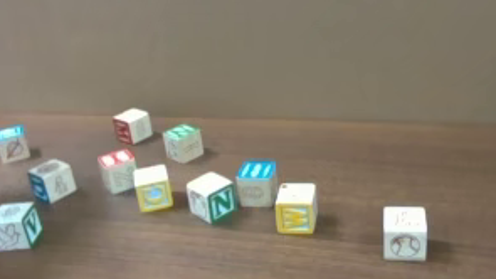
How broad is the pale cube near (x=404, y=219) in cm? Just the number.
3.0

Estimate the distance from the camera to the pale cube near (x=404, y=219). [cm] Just the number.
39.8

